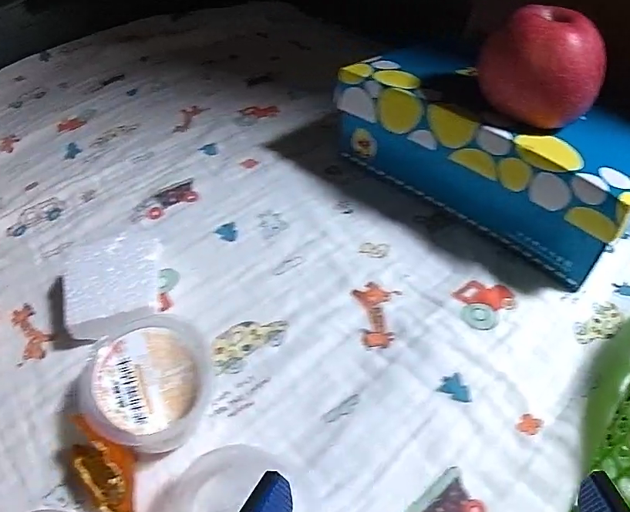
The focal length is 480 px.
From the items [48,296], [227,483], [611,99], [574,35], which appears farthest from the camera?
[611,99]

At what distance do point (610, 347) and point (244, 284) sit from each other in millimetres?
232

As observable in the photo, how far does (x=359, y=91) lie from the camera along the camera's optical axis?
1.084ft

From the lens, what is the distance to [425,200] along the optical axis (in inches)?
14.07

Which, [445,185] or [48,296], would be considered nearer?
[48,296]

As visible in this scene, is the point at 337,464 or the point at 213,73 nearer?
the point at 337,464

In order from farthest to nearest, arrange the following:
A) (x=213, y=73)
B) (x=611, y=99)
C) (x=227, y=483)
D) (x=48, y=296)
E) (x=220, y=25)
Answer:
(x=220, y=25), (x=213, y=73), (x=611, y=99), (x=48, y=296), (x=227, y=483)

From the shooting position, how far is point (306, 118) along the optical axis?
44.4 cm

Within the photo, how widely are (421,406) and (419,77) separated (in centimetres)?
23.2

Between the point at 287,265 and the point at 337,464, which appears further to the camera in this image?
the point at 287,265

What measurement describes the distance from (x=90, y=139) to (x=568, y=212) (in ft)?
1.369

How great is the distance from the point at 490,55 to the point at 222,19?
510 millimetres

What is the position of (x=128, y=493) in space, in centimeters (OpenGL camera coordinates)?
(-8.8, -9.6, -17.9)

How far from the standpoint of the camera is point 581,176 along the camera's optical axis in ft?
0.797

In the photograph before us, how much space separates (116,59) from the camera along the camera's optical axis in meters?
0.562

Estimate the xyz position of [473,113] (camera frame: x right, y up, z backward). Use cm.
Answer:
(9.7, 9.6, -28.9)

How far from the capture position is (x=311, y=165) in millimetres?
386

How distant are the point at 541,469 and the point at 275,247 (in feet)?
0.693

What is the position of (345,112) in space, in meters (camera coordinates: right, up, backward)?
(0.019, 0.111, -0.357)

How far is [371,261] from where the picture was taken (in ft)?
1.008

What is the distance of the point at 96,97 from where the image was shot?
0.485m

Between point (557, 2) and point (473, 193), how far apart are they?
0.211 metres

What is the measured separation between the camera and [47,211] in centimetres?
34.5
